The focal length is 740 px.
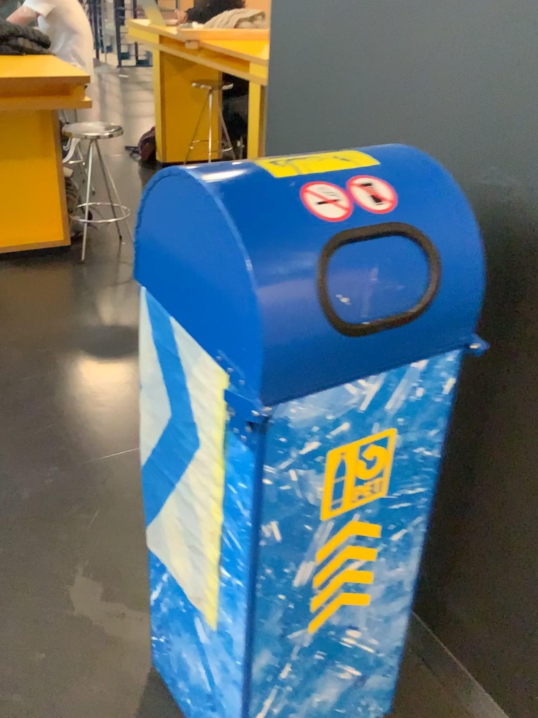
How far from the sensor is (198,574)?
1.24m

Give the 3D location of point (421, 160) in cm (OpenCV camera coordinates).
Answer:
(22, -28, 105)

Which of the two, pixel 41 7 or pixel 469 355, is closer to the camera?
pixel 469 355

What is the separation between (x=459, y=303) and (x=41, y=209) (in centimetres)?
301

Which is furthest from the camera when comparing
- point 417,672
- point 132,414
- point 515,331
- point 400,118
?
point 132,414

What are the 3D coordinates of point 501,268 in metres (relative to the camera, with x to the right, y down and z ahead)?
(0.38, -0.15, 1.19)

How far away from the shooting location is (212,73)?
176 inches

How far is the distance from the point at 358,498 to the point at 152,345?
39 cm

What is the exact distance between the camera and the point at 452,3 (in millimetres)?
1188

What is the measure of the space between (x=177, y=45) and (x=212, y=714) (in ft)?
13.5

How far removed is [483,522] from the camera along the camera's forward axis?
1.37 meters

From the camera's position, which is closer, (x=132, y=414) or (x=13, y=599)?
(x=13, y=599)

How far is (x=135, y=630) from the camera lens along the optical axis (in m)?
1.64

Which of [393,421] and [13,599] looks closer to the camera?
[393,421]

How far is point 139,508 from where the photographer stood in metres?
1.73

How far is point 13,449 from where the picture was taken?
2217 mm

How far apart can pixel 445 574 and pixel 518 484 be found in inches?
13.0

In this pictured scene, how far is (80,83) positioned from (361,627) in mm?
2465

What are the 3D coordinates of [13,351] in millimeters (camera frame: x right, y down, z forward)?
(-947, -26, 2757)

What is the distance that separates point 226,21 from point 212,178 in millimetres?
3982

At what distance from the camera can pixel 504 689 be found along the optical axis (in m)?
1.41

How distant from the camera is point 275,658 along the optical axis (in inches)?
45.8

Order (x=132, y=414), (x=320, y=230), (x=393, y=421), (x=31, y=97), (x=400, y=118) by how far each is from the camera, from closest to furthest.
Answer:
1. (x=320, y=230)
2. (x=393, y=421)
3. (x=400, y=118)
4. (x=132, y=414)
5. (x=31, y=97)
